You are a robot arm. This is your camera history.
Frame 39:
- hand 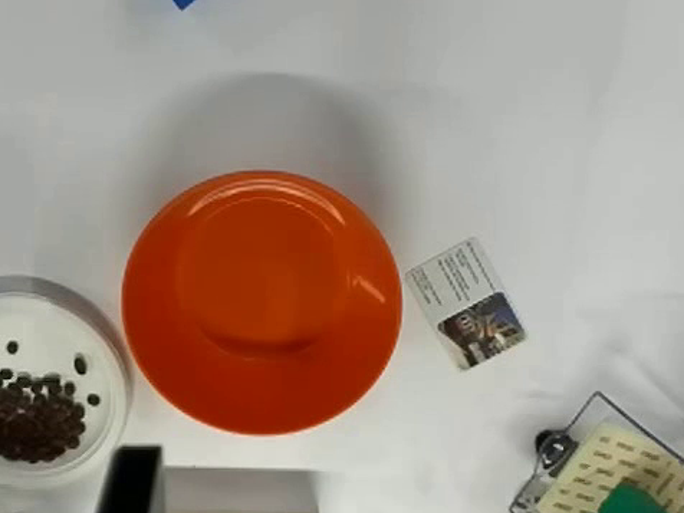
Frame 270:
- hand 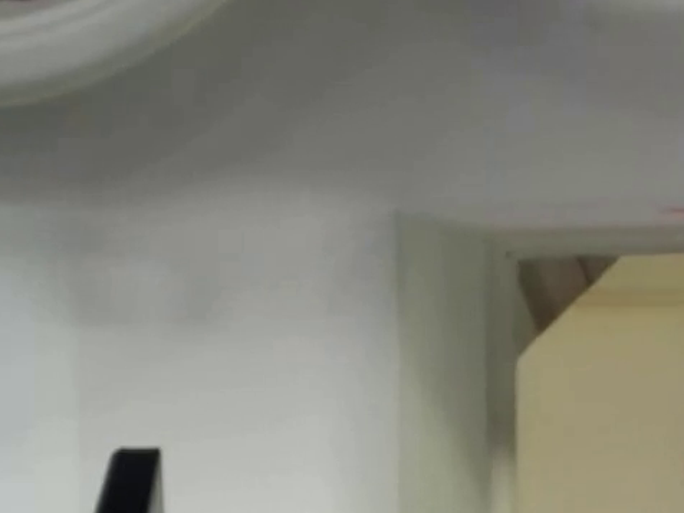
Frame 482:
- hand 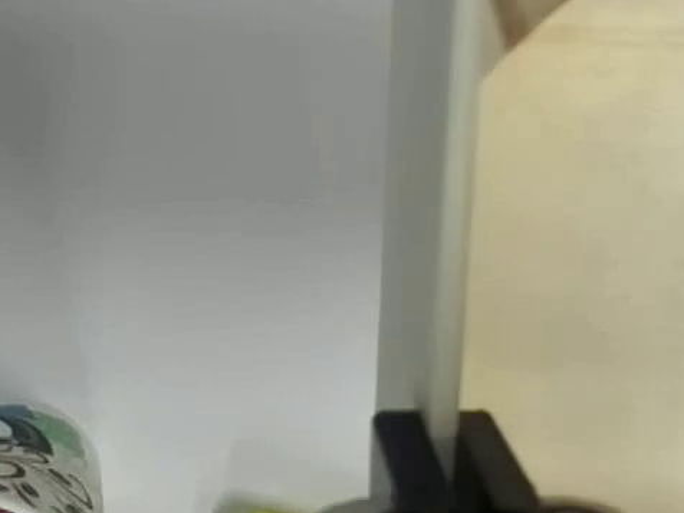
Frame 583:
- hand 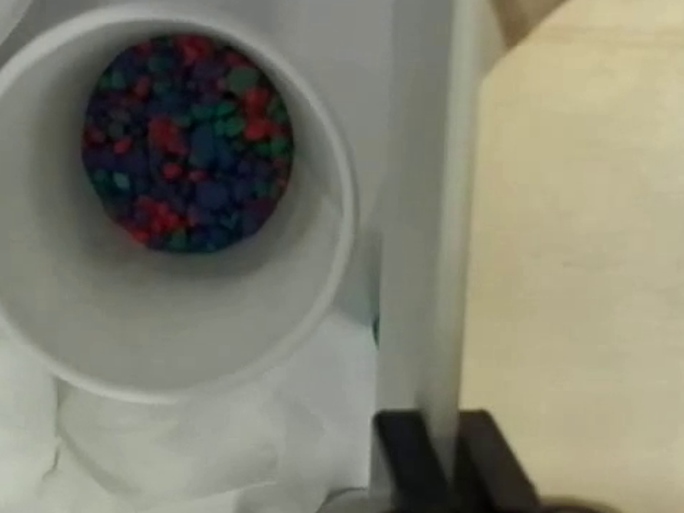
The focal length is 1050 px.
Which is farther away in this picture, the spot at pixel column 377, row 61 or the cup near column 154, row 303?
the spot at pixel column 377, row 61

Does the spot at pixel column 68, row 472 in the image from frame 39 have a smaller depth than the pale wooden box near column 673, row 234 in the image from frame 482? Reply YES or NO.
NO

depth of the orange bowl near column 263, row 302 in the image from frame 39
70.1 centimeters

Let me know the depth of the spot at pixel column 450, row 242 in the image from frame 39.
69.3 centimeters

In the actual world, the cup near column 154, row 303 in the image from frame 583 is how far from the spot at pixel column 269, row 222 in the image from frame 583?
4.6 centimeters

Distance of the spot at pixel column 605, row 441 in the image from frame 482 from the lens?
23.5 centimeters

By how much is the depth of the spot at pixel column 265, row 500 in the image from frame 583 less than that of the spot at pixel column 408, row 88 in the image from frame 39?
29.4 centimeters

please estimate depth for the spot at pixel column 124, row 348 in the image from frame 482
36.5 centimeters

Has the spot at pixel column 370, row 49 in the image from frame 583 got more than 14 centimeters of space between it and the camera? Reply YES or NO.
YES

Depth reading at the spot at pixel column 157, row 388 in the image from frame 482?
37.0 centimeters

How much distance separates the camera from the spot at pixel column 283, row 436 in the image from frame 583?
34.6 centimeters

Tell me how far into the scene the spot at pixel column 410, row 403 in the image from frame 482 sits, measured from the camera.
17.3 centimeters

